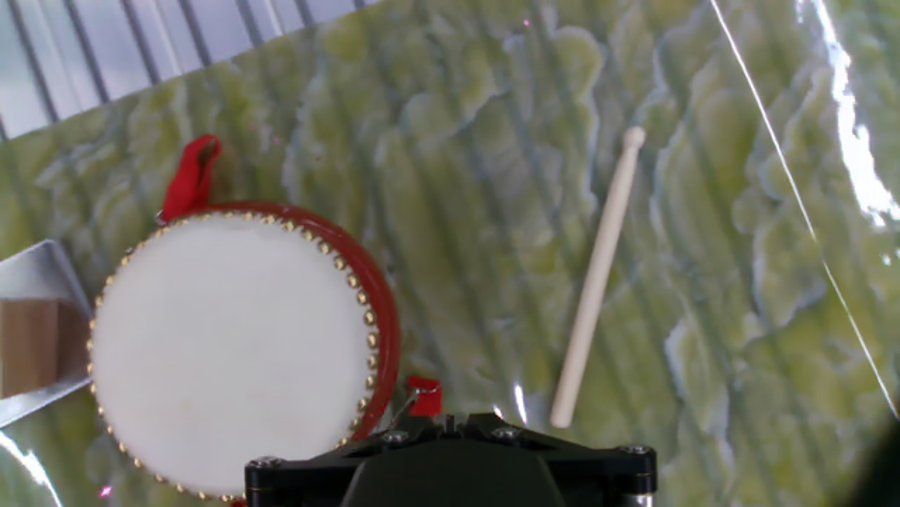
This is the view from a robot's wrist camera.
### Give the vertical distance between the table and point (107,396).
4.3 in.

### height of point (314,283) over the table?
4.4 in.

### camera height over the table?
18.7 in.

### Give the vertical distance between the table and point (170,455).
4.4 in.

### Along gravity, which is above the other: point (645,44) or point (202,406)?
Point (202,406).

